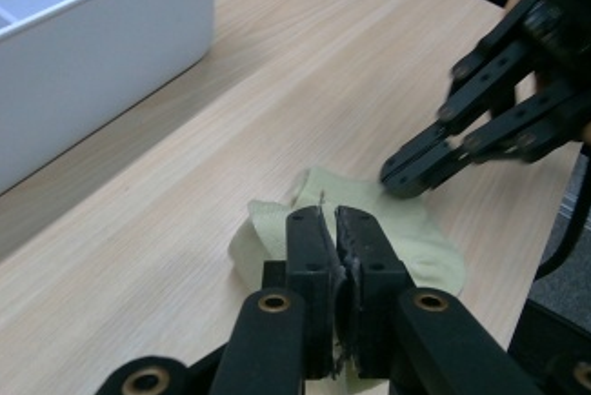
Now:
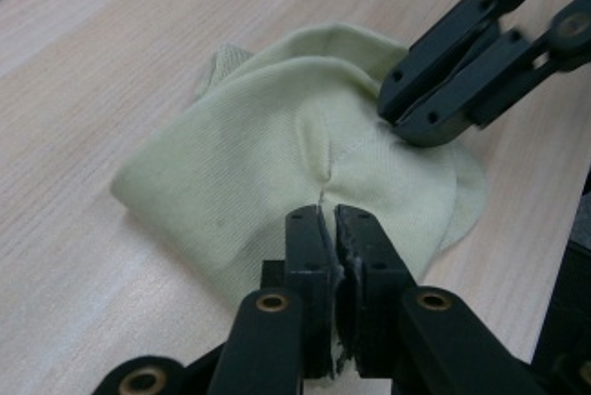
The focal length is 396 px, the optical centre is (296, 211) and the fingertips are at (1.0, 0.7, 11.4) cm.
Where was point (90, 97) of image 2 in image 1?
[224, 200]
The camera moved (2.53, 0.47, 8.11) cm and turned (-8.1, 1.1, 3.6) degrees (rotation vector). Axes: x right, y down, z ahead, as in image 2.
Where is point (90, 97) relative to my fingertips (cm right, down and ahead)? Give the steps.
In image 1: (224, 200)
Lens distortion: small
With the camera's turn undone = (224, 200) rotated by (8.1, -1.1, -3.6) degrees = (213, 148)
Disparity in x = 213 - 90 = 123 px
Pixels from centre = 213 - 296 = -83 px
Depth = (focal length * move right - pixels from centre * move ahead) / disparity = (396 * 2.53 - (-83) * 8.11) / 123 = (1001.88 - (-673.13)) / 123 = 1675.01 / 123 = 13.6 cm
Right of the camera ≈ -7.2 cm
Down from the camera ≈ -4.0 cm
Offset = (right, down, depth) - fingertips = (-7.2, -4.0, 13.6) - (1.0, 0.7, 11.4) = (-8.2, -4.7, 2.2) cm
If I closed now, would that point be between the fingertips? no
